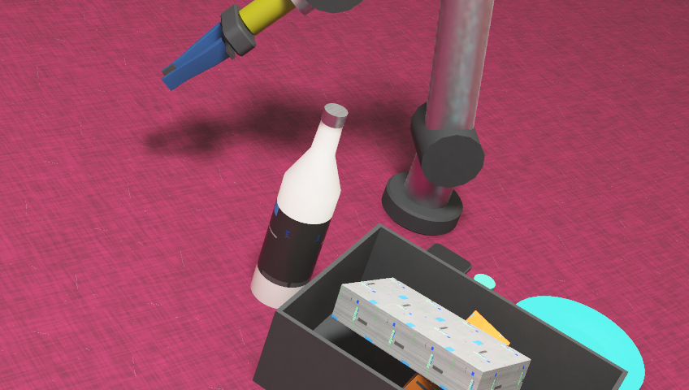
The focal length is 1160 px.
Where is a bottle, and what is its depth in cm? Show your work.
Position in the image: (301, 215)
Edges: (277, 196), (332, 215)
Size in the image = √((332 - 277)² + (215 - 196)²) = 58 px
Real size ≈ 7.4 cm
Distance from the camera = focal length · real size / size in the image = 1160 · 7.4 / 58 = 148.0 cm
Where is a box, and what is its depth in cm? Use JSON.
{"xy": [428, 337], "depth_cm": 136.4}
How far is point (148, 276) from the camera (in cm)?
154.2
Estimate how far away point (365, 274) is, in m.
1.617
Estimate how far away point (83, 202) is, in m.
1.628
